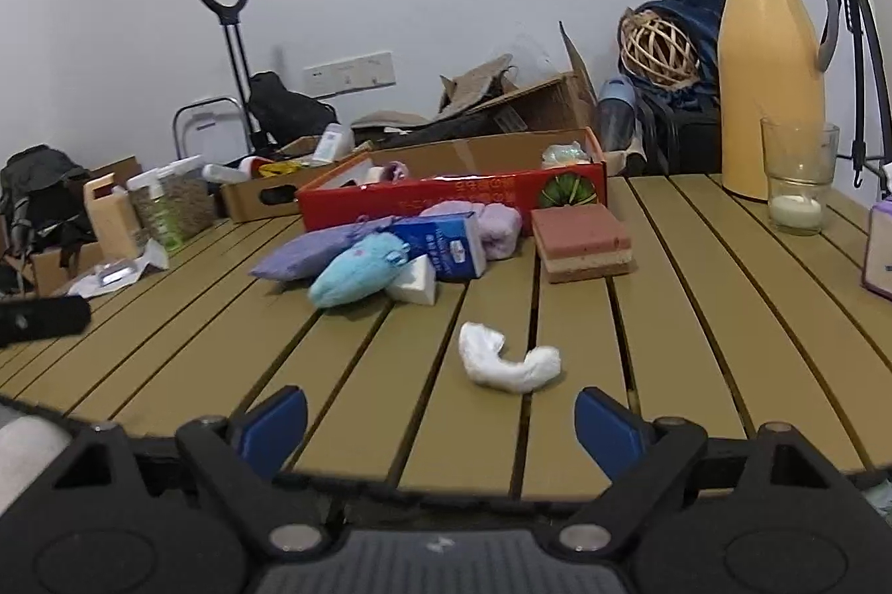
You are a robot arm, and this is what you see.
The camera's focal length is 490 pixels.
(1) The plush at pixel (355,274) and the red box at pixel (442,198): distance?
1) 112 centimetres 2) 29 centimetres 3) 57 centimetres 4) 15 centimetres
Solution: 4)
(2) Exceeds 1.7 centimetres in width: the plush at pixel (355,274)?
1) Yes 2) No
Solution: 1)
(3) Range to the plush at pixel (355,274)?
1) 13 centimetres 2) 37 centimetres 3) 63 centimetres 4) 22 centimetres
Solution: 2)
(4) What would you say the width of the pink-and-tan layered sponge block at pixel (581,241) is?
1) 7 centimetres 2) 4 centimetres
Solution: 1)
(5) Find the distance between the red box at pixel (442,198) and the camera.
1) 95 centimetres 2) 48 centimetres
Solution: 2)
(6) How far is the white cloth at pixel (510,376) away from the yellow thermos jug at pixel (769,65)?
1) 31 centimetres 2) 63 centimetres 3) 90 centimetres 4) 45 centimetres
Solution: 4)
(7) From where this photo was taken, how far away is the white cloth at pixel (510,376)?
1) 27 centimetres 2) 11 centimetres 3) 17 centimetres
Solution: 1)
